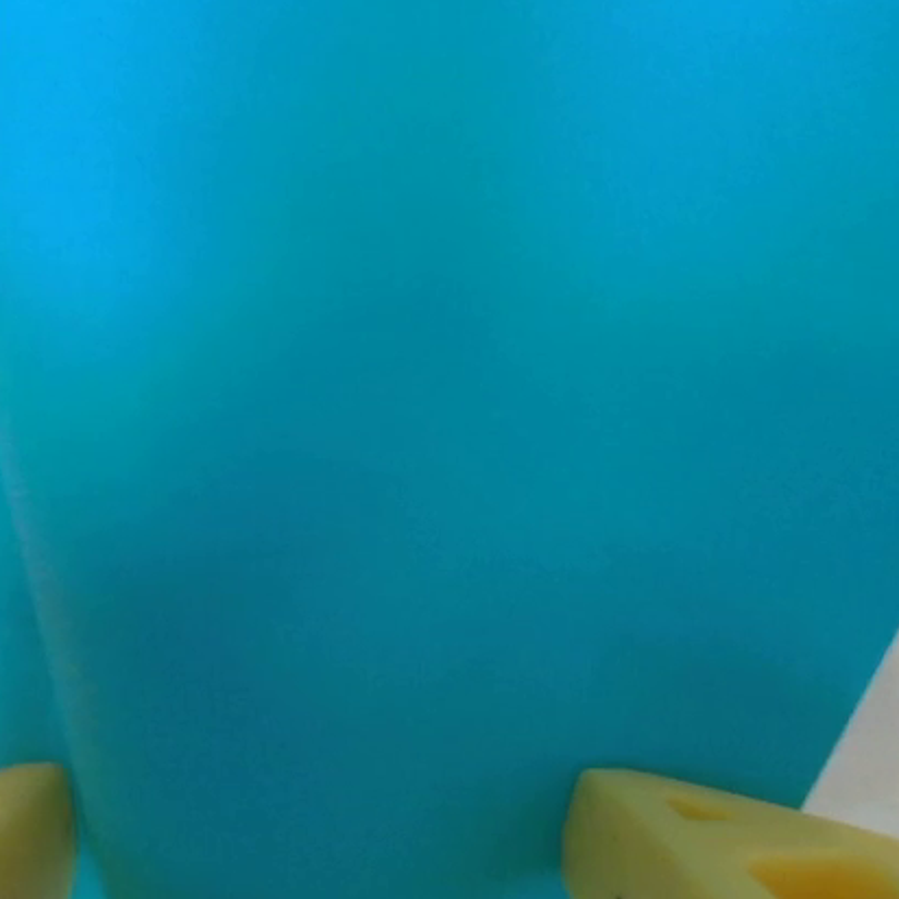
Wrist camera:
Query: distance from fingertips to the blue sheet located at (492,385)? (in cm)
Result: 4.8cm
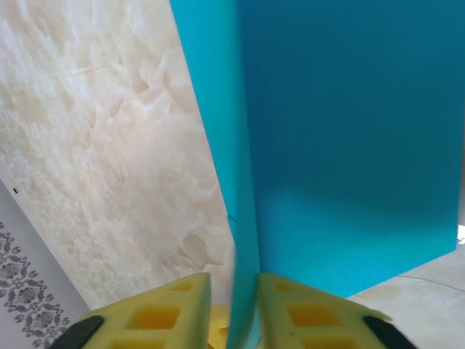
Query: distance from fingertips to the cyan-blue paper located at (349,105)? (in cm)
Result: 6.7cm
